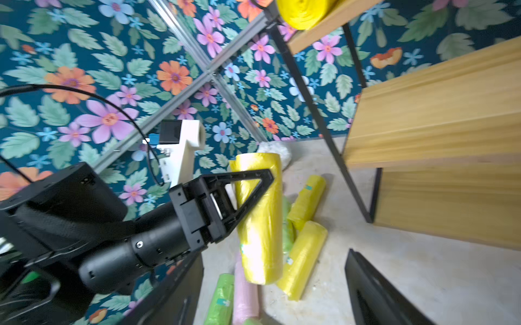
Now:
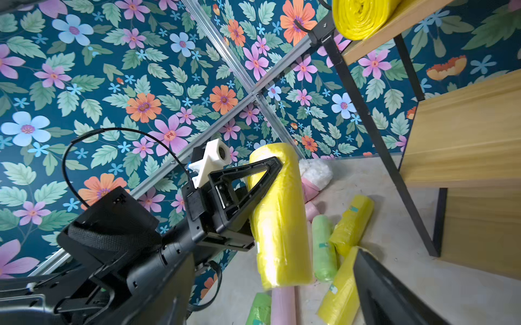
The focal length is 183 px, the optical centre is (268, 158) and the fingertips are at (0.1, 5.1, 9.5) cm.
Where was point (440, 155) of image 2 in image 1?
[375, 139]
